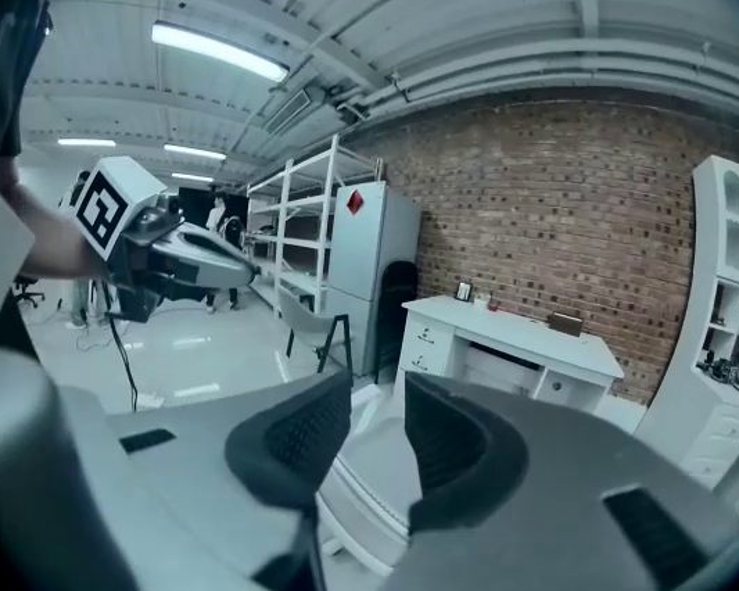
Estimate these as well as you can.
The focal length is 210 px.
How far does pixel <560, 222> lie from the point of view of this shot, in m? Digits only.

1.00

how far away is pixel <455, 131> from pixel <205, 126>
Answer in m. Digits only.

4.03

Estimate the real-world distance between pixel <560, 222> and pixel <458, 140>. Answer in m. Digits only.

1.04

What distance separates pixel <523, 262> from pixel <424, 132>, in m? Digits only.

1.45

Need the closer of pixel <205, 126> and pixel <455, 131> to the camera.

pixel <455, 131>

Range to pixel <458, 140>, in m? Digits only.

1.37

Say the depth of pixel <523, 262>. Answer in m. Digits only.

1.22

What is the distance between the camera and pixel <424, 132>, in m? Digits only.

1.56

